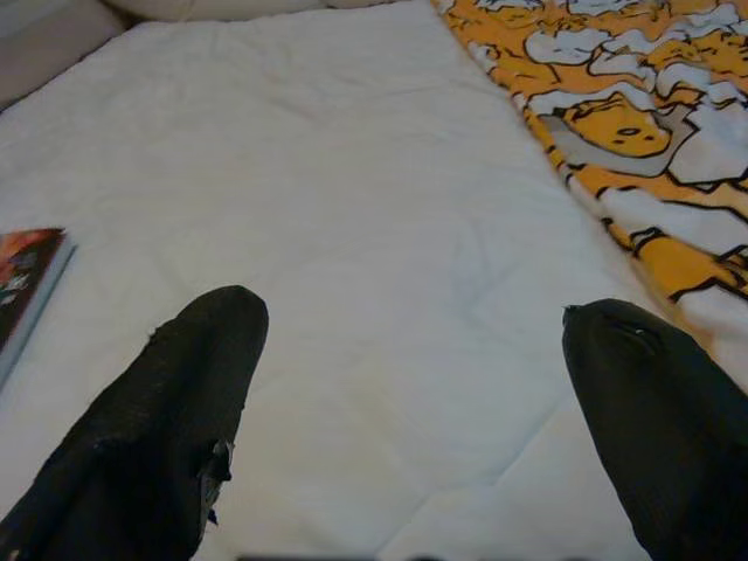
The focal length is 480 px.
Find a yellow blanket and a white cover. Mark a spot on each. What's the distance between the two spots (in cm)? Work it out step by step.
Yellow blanket: pixel (629, 88), depth: about 57.6 cm
White cover: pixel (329, 163), depth: about 52.9 cm
Offset in the image plane: about 37.3 cm
Depth offset = 57.6 - 52.9 = 4.7 cm
Total distance = sqrt(offset in the image plane^2 + depth offset^2) = sqrt(37.3^2 + 4.7^2) = 37.6 cm
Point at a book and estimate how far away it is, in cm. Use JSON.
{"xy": [35, 256], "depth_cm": 40.3}
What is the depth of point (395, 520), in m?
0.256
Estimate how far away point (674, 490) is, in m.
0.067
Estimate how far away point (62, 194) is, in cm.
51.1
